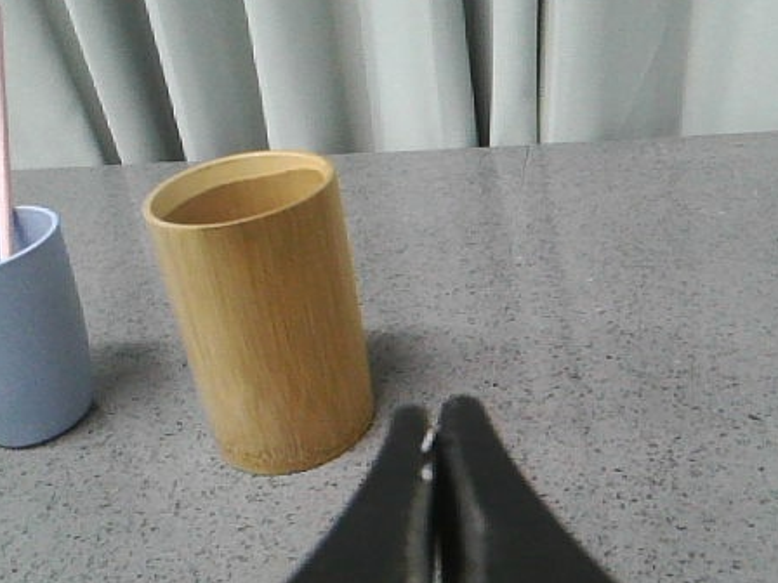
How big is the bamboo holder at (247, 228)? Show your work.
True span ≈ 14.8 cm
Opposite edges: (228, 156), (322, 463)
Apparent span = √((322 − 228)² + (463 − 156)²) = 321 px
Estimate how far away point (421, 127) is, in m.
0.74
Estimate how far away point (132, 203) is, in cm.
70.4
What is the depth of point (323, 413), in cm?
38.1
